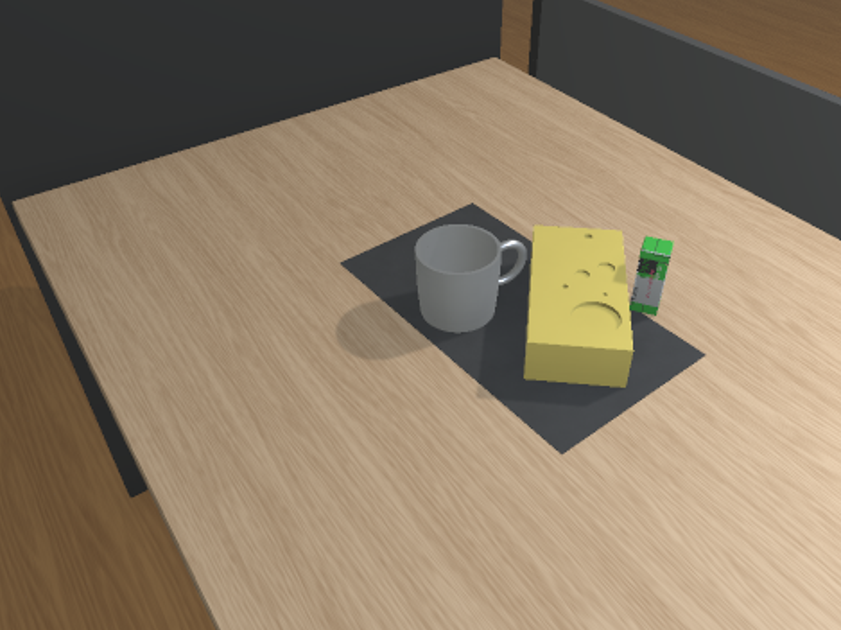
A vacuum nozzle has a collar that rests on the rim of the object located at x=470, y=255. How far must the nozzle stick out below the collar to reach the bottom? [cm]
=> 8.3
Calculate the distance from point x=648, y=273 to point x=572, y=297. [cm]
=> 9.5
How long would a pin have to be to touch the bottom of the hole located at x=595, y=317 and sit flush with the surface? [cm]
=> 0.5
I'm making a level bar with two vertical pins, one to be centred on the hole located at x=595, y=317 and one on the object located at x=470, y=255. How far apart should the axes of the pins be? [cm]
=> 16.5
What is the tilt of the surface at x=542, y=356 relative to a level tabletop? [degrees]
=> 90
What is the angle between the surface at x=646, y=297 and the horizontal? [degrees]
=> 90
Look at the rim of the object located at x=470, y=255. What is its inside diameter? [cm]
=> 8.8
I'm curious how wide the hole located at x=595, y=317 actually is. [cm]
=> 5.3
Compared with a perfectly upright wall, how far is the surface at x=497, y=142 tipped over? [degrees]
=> 90
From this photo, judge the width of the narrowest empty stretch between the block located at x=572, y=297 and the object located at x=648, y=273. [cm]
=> 1.1
